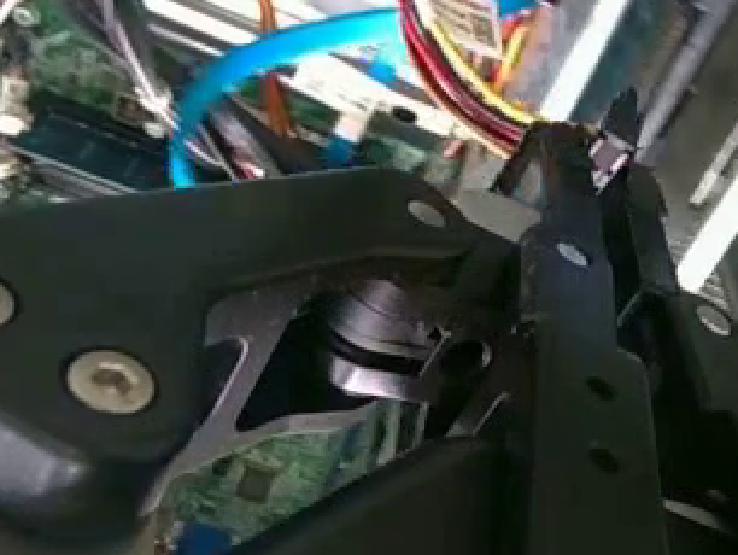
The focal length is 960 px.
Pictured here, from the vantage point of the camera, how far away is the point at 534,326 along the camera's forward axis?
0.097 m

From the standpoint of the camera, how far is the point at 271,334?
0.099 metres

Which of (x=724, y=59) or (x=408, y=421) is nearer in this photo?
(x=408, y=421)

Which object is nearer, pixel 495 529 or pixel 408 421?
pixel 495 529

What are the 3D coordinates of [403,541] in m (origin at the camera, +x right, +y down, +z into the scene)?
(0.003, 0.020, 0.074)

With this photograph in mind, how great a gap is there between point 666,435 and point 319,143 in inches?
7.74

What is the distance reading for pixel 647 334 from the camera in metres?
0.124

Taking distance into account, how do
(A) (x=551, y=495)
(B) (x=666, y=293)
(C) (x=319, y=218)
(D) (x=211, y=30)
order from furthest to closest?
(D) (x=211, y=30) > (B) (x=666, y=293) > (C) (x=319, y=218) > (A) (x=551, y=495)

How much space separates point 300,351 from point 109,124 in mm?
252

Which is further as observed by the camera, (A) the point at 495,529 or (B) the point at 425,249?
(B) the point at 425,249

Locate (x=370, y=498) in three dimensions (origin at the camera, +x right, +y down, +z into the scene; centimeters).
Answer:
(0.0, 1.8, 7.8)

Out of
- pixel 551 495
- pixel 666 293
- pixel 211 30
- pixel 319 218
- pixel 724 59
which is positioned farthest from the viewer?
pixel 211 30

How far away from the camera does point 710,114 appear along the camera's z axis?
0.167 meters

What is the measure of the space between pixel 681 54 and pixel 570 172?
0.042m

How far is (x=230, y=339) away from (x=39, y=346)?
2.4 centimetres

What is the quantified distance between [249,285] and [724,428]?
2.00 inches

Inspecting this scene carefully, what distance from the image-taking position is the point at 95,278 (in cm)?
8.3

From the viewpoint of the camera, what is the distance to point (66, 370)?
0.241 ft

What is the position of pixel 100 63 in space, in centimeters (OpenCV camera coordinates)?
(-8.8, -7.1, 33.3)

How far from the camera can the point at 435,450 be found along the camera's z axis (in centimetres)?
8.6

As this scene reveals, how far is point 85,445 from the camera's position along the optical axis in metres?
0.069

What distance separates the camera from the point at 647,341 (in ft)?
0.405

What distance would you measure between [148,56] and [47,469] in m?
0.202
